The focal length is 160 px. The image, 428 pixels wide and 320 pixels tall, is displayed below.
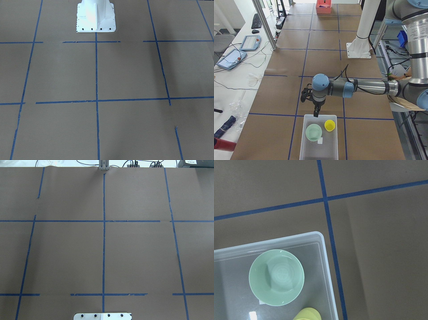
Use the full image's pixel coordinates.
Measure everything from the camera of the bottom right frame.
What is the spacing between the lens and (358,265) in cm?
36.6

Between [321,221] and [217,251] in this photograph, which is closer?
[217,251]

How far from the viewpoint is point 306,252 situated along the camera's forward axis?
37.1cm

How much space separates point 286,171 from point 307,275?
0.261 metres

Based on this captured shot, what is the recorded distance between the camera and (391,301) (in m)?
0.359

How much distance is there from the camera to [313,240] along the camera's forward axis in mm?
365

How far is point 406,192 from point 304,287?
333 mm

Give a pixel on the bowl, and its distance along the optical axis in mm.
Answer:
(276,277), 369 mm

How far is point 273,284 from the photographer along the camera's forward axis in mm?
369

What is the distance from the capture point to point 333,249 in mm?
371

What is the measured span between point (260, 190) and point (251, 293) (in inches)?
9.89

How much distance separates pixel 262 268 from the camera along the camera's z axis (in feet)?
1.192

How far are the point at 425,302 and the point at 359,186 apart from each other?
0.313m

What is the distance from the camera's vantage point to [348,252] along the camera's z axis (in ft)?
1.210

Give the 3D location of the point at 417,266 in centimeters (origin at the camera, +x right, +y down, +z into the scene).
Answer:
(22.4, 5.9, 36.1)

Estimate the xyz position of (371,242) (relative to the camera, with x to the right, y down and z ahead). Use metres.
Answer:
(0.119, 0.003, 0.368)

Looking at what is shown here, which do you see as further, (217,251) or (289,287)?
(289,287)
